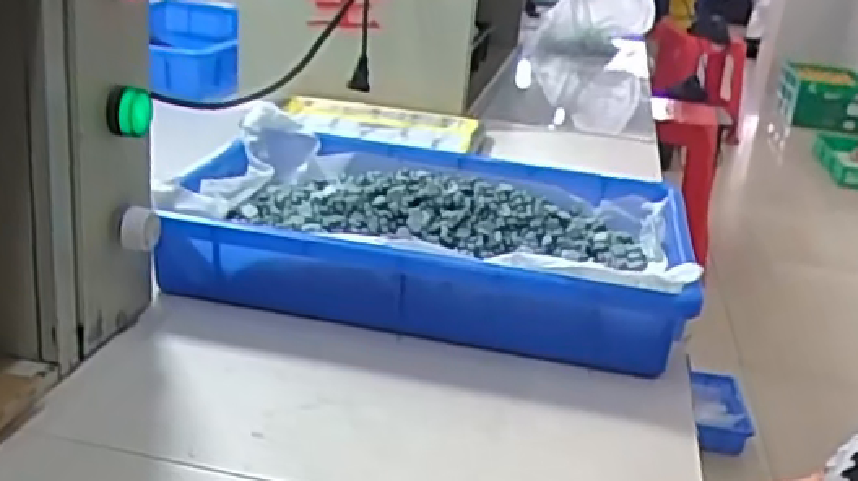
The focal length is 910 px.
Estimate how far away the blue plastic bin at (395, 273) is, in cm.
67.4
